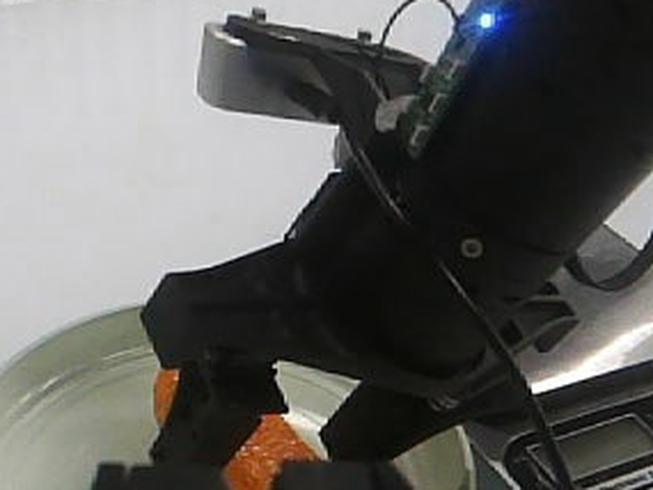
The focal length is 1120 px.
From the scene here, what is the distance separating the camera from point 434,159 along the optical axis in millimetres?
308

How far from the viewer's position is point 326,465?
0.109 metres

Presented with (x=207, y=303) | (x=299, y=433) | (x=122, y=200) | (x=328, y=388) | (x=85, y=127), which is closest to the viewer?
(x=207, y=303)

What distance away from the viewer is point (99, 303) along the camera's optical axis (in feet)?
1.807

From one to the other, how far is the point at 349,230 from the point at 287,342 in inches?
1.42

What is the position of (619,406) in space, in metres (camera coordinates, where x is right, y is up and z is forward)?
(0.120, -0.067, 0.472)

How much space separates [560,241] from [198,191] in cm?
36.9

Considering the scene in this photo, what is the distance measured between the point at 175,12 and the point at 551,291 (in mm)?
569

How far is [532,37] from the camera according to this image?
282 millimetres

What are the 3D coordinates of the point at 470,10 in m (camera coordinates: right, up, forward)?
(0.038, 0.062, 0.302)

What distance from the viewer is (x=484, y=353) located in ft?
1.116

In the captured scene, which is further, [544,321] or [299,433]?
[299,433]

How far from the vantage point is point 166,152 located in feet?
2.251

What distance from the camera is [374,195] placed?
31.2cm

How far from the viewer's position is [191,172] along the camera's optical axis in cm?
66.6

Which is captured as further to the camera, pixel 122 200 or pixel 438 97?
pixel 122 200

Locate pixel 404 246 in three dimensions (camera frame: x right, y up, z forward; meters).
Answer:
(0.021, 0.000, 0.308)

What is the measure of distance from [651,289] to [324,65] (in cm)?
23.2

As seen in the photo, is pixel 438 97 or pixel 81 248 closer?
pixel 438 97

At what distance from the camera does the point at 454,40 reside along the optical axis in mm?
305

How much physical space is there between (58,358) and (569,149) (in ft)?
0.868

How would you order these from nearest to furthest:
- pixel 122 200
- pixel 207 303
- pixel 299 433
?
pixel 207 303 → pixel 299 433 → pixel 122 200

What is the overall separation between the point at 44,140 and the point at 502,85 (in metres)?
0.455
